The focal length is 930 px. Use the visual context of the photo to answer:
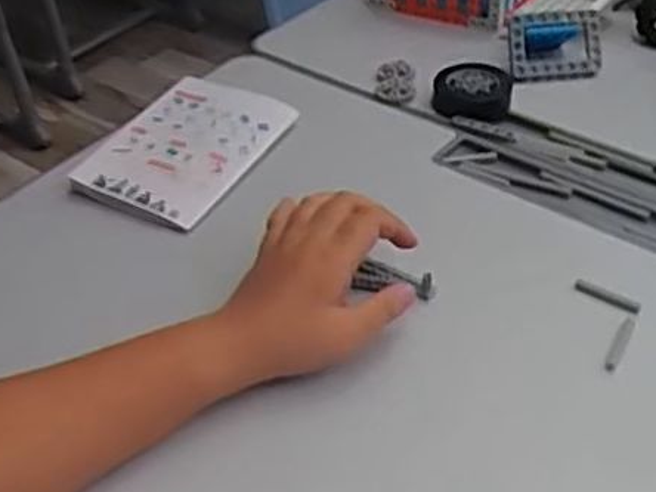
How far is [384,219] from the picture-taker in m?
0.540

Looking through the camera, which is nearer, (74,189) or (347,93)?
(74,189)

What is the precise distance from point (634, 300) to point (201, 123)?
338 millimetres

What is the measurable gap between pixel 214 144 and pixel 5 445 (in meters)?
0.311

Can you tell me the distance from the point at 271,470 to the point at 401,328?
110 millimetres

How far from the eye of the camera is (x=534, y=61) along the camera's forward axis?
2.445 feet

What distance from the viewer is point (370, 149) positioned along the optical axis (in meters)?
0.690

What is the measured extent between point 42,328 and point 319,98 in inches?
11.38

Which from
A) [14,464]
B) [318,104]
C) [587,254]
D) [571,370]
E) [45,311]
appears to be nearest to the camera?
[14,464]

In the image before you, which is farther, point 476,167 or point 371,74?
point 371,74

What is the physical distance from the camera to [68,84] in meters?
1.908

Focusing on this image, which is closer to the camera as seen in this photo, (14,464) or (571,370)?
(14,464)

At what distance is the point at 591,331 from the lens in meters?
0.536

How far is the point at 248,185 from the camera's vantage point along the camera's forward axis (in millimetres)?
656

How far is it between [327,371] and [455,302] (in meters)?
0.100

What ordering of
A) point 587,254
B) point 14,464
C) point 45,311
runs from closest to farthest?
point 14,464, point 587,254, point 45,311

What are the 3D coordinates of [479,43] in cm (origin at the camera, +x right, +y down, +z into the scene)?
(12.5, -16.7, 78.1)

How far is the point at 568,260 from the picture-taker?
587 millimetres

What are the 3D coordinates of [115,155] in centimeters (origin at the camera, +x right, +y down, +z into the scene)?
(-15.7, -6.7, 68.1)

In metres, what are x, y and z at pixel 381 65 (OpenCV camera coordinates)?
(0.044, -0.148, 0.768)

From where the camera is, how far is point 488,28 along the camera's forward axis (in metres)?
0.811

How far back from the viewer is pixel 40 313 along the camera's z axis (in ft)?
2.157

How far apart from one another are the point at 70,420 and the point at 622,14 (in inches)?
23.54
